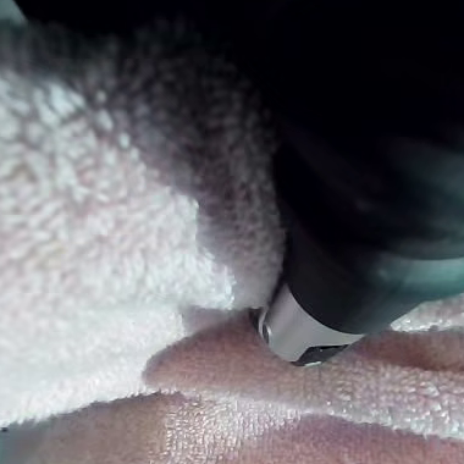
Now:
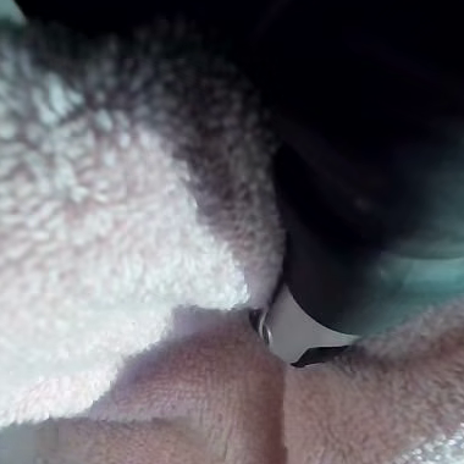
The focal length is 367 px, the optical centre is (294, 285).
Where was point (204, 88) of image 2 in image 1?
on the gripper
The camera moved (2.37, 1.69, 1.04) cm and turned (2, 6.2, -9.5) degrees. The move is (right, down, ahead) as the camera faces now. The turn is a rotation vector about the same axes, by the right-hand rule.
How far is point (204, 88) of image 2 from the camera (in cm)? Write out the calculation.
Same point in image 1: it moves with the camera, so can't triangulate
Estimated depth ≈ 7.0 cm
